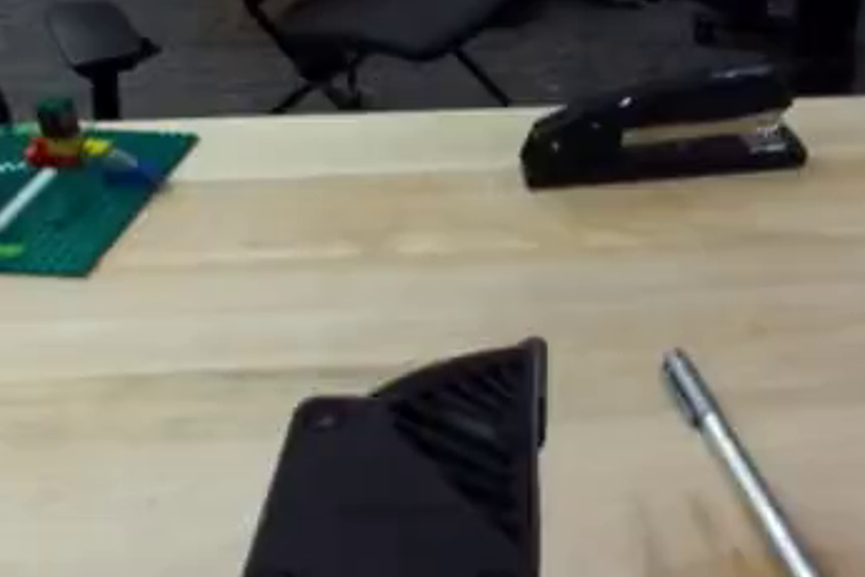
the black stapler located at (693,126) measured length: 0.16m
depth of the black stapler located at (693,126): 0.58m
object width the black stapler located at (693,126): 0.06m
